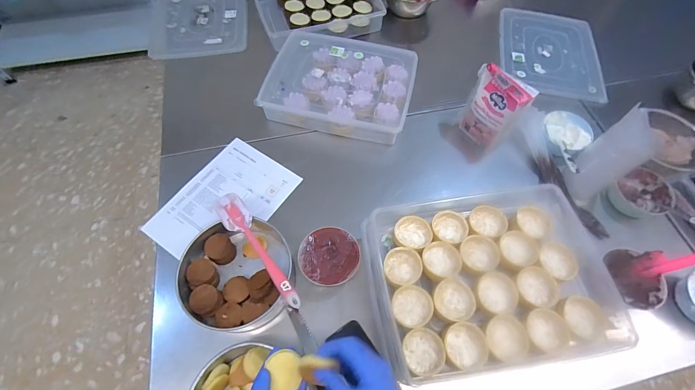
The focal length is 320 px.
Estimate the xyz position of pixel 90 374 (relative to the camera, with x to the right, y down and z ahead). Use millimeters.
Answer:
(-937, 656, 1189)

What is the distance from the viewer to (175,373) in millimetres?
560

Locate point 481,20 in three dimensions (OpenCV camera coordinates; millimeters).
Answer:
(460, -596, 1096)

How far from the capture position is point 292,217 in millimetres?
707

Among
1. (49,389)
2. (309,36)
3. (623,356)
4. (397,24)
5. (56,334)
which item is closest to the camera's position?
(623,356)

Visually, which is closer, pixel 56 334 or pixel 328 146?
pixel 328 146

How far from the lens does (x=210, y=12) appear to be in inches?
39.99

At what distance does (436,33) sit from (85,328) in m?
1.737

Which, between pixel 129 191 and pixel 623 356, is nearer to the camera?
pixel 623 356

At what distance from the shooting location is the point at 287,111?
2.607 ft

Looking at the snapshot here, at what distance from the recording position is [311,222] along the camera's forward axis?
0.715 m

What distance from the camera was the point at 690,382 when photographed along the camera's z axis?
1.176m

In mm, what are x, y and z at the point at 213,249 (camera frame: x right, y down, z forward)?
(-259, 105, 626)

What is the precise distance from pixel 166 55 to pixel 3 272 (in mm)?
1253

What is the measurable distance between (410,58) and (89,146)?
1724 millimetres

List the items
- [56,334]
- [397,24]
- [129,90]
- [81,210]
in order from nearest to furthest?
[397,24] < [56,334] < [81,210] < [129,90]

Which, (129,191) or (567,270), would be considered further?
(129,191)

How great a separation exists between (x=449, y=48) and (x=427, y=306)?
0.982 meters

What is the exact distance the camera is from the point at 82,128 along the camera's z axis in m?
1.764

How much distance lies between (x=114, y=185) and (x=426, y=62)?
4.938ft

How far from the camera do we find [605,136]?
631 millimetres

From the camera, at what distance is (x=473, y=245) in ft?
1.930

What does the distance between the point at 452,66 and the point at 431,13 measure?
0.647ft
